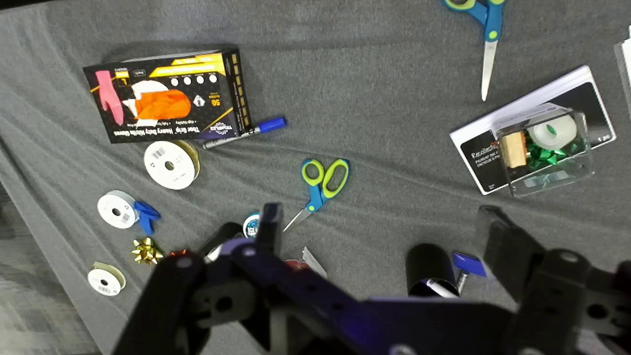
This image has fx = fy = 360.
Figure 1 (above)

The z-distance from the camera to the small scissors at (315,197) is 667 mm.
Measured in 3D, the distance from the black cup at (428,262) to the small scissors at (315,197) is 227 mm.
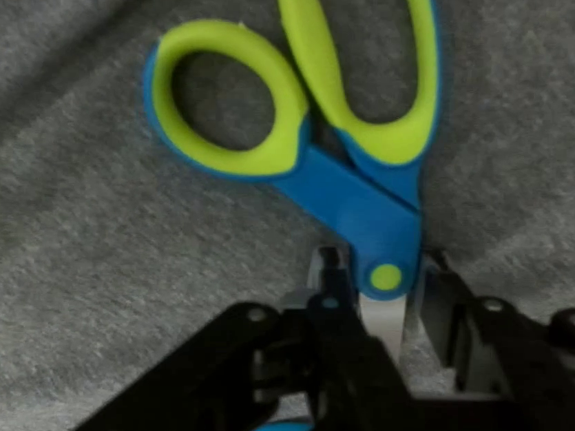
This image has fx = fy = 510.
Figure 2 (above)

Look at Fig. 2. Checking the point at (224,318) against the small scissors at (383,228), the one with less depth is the point at (224,318).
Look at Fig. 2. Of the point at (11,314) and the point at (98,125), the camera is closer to the point at (98,125).
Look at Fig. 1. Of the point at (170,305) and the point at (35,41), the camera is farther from the point at (35,41).
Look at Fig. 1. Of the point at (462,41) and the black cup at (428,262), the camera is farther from the black cup at (428,262).
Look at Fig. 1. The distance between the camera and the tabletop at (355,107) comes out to 587 mm.
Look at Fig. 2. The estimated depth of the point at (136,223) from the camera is 165 mm.
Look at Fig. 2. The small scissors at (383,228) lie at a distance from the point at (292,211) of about 30 mm.
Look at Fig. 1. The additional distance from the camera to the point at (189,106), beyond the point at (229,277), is 459 mm.
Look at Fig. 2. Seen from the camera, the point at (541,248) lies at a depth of 170 mm.
